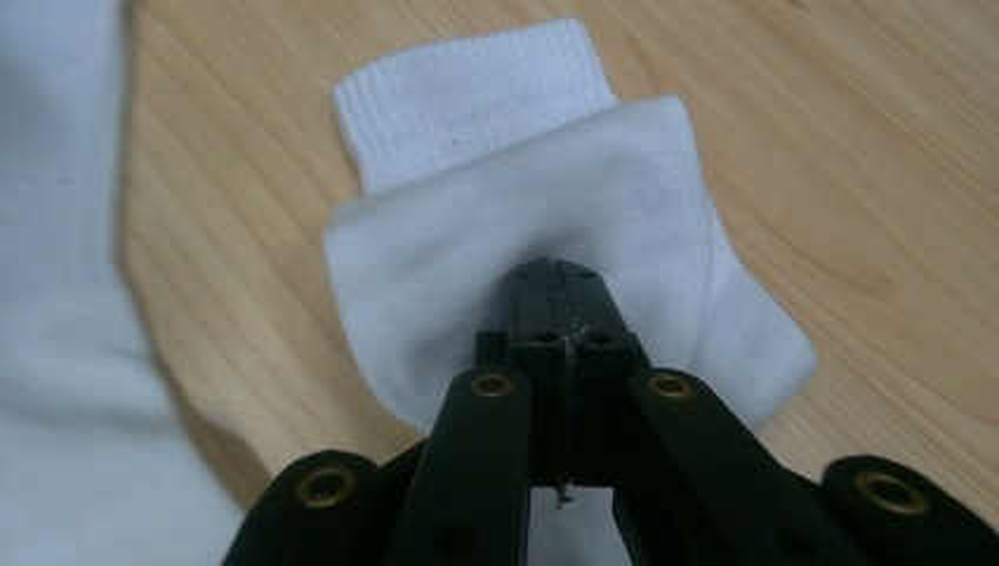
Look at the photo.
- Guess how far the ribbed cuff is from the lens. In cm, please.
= 11.6
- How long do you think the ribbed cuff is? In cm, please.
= 6.8
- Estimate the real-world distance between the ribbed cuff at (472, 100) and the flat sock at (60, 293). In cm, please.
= 9.6
